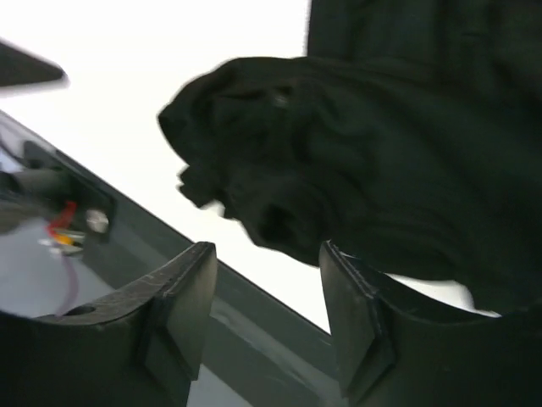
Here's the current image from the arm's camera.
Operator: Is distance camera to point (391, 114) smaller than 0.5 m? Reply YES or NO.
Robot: YES
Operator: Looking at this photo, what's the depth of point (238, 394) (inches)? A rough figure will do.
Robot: Roughly 14 in
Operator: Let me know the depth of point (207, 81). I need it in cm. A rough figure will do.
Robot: Roughly 26 cm
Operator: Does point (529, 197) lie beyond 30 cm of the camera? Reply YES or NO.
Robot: NO
